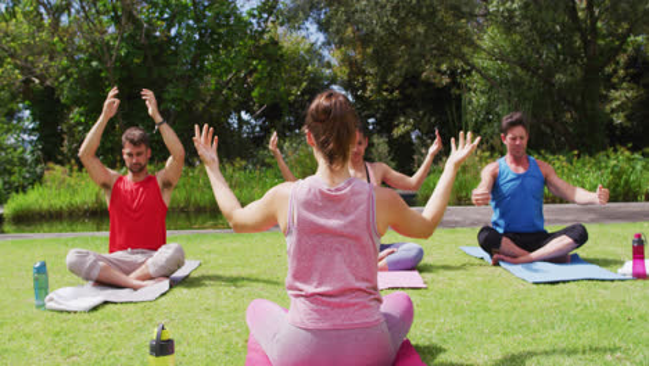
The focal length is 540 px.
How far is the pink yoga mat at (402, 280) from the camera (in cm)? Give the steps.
Edge pixels: (377, 280), (423, 279)
Actual span ≈ 38.1 cm
Span in pixels = √((423 - 377)² + (280 - 279)²) = 46 px
Distance = focal length · actual span / span in pixels = 540 · 38.1 / 46 = 447.3 cm
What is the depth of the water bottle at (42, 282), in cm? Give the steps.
Edge pixels: (39, 260), (42, 309)
Actual span ≈ 35.7 cm
Span in pixels = √((42 - 39)² + (309 - 260)²) = 49 px
Distance = focal length · actual span / span in pixels = 540 · 35.7 / 49 = 393.4 cm
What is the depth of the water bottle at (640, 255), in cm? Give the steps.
Edge pixels: (639, 233), (639, 278)
Actual span ≈ 37.6 cm
Span in pixels = 278 - 233 = 45 px
Distance = focal length · actual span / span in pixels = 540 · 37.6 / 45 = 451.2 cm
